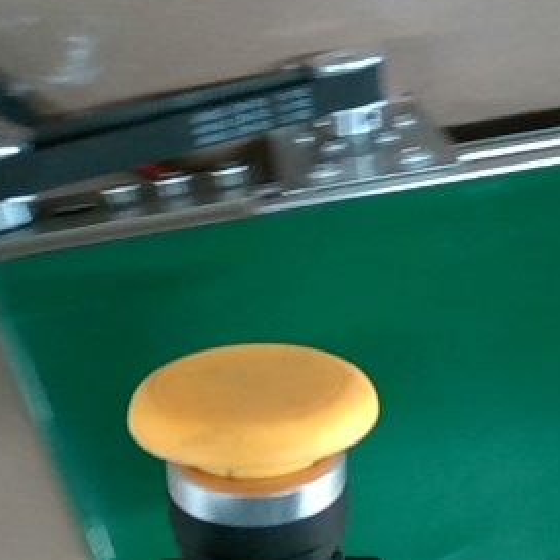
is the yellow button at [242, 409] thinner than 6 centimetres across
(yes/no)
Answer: Yes.
